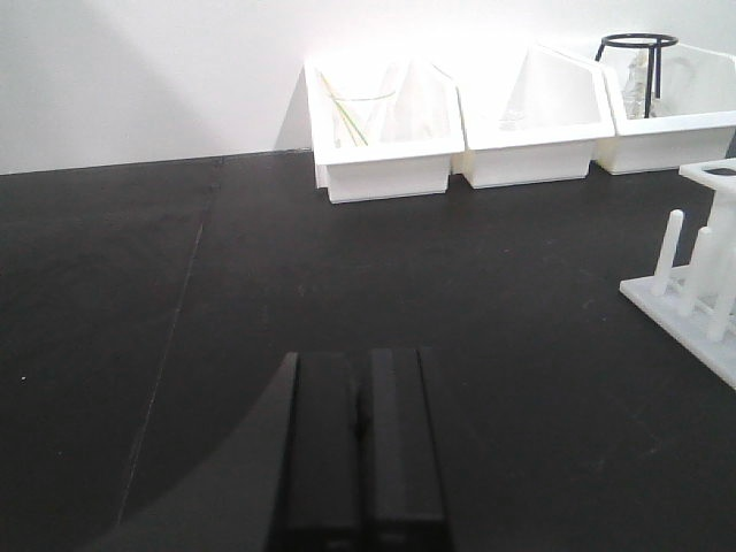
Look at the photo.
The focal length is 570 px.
Prompt: Tell me how far into the scene the spot at pixel (455, 73) sits, measured from the camera. Answer in mm. Digits only.
Response: 773

Prompt: Depth estimate for the spot at pixel (636, 369), please. Answer in mm. Digits only.
Response: 364

Prompt: From the camera's point of view, which is nearer: the spot at pixel (412, 89) or the spot at pixel (595, 378)?
Response: spot at pixel (595, 378)

Prompt: What distance separates the spot at pixel (545, 436) from the camera in mm? Digits only.
Response: 321

